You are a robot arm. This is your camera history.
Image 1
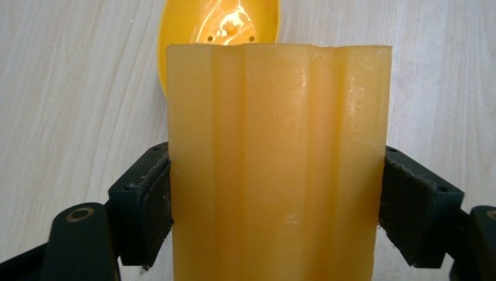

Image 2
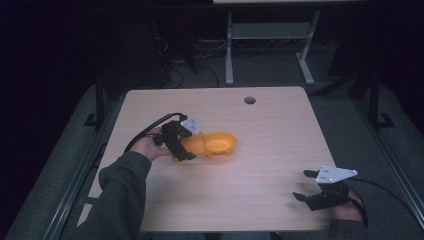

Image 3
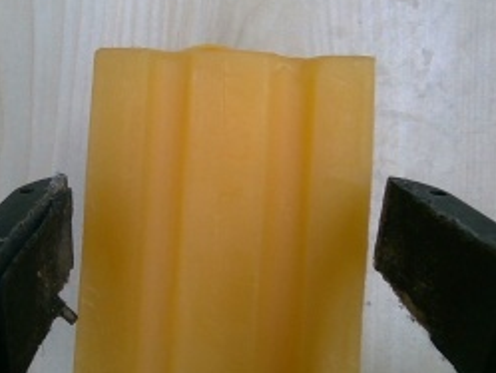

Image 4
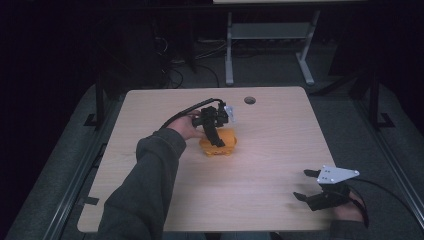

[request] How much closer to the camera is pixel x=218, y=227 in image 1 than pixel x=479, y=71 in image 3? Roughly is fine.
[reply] 120 millimetres
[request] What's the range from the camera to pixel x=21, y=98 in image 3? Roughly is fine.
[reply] around 187 millimetres
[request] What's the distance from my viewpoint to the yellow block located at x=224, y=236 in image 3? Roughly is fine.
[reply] around 106 millimetres
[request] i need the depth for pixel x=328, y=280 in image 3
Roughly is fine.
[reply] around 108 millimetres
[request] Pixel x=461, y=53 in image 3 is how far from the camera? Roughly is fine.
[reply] around 199 millimetres
